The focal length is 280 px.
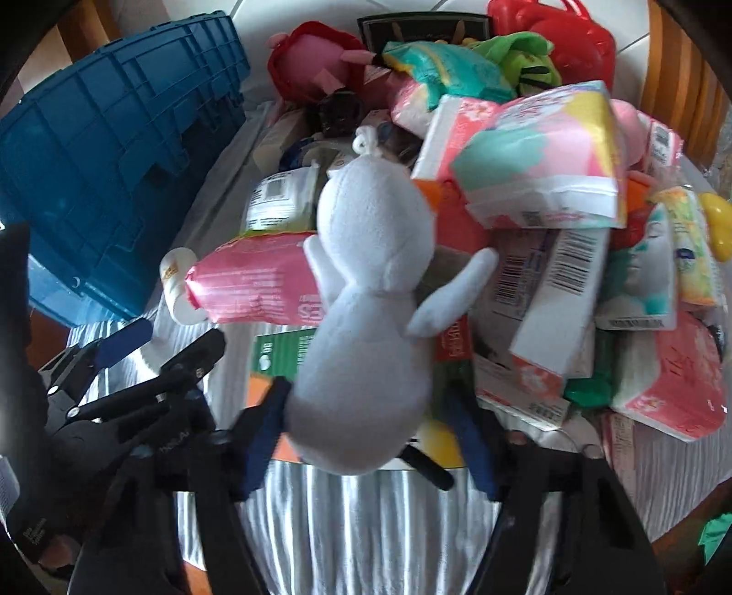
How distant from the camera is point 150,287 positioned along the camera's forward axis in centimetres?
28.1

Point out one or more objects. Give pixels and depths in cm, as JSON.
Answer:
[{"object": "box", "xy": [274, 362], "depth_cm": 17.7}]

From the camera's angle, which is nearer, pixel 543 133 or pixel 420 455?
pixel 543 133

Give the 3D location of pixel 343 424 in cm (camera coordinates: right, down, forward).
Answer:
(-0.8, 4.1, 9.4)

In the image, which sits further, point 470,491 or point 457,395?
point 470,491

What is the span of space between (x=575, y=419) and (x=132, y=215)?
40.9 centimetres

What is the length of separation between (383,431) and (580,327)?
3.19 inches

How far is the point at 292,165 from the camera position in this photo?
23.7 centimetres

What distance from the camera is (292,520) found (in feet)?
0.473

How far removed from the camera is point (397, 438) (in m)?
0.095

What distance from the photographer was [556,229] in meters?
0.106

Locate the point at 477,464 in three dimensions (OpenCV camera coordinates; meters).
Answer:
(0.034, 0.047, 0.070)

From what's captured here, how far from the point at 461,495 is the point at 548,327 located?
0.386 feet

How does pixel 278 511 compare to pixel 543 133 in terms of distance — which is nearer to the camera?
pixel 543 133

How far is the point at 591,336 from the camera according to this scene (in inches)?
4.67

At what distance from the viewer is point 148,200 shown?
0.227 m

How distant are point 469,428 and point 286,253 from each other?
0.124 meters

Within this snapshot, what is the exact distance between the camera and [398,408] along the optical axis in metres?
0.096
